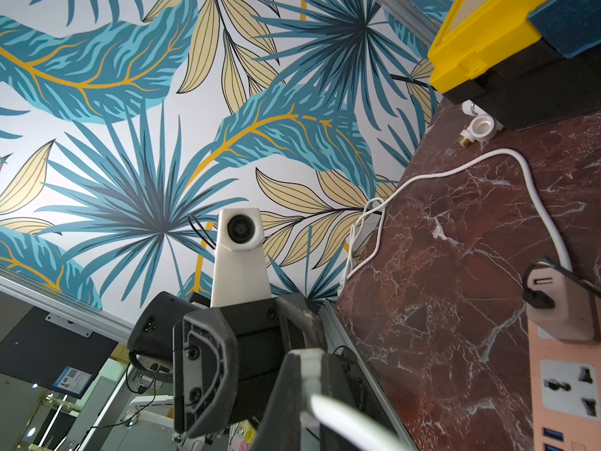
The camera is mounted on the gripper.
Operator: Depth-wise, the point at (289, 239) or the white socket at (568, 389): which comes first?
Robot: the white socket at (568, 389)
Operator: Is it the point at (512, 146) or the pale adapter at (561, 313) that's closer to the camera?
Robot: the pale adapter at (561, 313)
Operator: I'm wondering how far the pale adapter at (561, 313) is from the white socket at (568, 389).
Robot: 6.5 cm
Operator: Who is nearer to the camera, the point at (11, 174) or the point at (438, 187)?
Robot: the point at (438, 187)
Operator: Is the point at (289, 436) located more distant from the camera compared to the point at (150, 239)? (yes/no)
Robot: no
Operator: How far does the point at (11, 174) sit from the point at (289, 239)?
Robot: 63.2 cm
